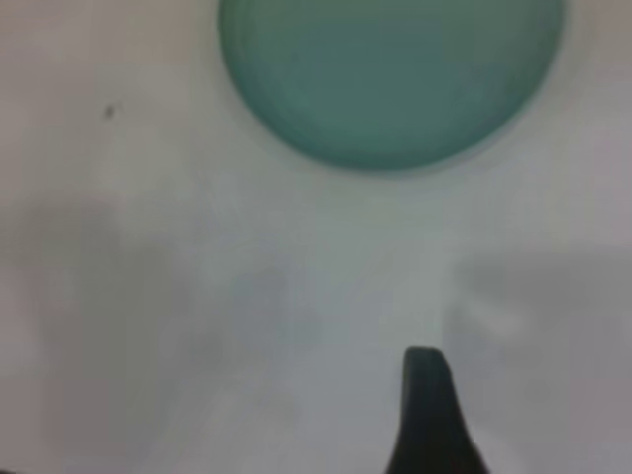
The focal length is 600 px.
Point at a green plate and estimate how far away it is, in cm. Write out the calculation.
Pixel: (392, 74)
Edge pixels: (234, 85), (539, 85)
Span in the image = 539 - 234 = 305 px
True span: about 18.0 cm
Distance = focal length * true span / span in the image = 600 * 18.0 / 305 = 35.4 cm
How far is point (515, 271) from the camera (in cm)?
34.1
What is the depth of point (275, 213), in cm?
37.3
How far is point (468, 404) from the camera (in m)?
0.34
